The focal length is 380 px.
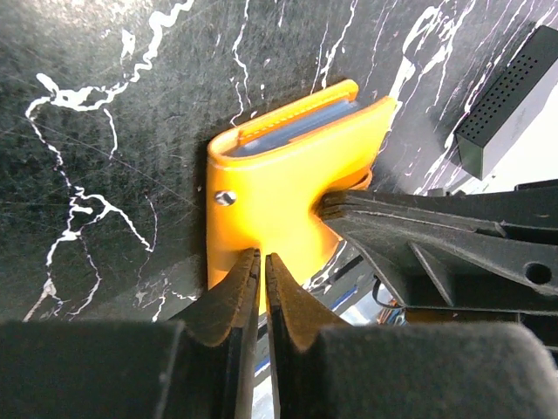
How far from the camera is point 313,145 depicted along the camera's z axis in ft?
0.406

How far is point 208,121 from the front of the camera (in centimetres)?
10.6

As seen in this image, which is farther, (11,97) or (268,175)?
(268,175)

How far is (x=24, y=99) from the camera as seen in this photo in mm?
68

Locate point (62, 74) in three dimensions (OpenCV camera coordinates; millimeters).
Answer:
(-42, -26, 70)

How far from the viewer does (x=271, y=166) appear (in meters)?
0.116

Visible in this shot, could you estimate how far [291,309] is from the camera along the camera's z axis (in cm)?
8.7

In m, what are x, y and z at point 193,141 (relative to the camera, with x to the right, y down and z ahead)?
(-0.025, -0.019, 0.107)

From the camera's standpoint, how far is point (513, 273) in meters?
0.142

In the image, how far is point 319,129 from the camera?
0.127 metres

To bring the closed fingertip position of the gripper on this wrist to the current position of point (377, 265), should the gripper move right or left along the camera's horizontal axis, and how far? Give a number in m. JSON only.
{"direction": "right", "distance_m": 0.053}

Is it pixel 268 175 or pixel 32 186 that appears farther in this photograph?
pixel 268 175

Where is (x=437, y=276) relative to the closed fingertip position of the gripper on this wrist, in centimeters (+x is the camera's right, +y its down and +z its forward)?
(7.7, 1.0, 1.8)

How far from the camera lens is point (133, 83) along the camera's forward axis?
82 millimetres

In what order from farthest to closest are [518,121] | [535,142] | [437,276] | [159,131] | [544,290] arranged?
[535,142] → [518,121] → [437,276] → [544,290] → [159,131]

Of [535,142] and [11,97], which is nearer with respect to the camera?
[11,97]

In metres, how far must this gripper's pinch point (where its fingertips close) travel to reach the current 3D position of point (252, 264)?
0.020

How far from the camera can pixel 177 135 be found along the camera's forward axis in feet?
0.332

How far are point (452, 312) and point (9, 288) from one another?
0.583ft

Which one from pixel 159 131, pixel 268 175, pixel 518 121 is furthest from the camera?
pixel 518 121

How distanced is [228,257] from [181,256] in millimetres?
18

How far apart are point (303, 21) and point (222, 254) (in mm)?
83

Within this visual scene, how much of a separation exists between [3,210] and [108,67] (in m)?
0.038

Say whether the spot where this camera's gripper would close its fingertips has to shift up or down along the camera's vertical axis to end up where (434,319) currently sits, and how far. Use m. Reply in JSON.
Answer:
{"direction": "down", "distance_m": 0.035}

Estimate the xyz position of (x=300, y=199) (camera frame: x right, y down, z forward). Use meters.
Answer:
(0.008, -0.004, 0.142)

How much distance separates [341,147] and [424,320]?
0.106m

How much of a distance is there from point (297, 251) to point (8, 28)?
13.5 cm
